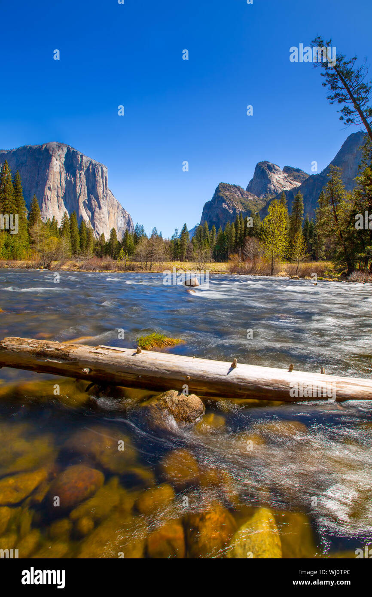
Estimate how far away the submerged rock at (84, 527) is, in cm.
225.4
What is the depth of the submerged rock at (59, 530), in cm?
222.7
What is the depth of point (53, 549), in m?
2.076
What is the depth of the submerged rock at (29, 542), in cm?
210.4
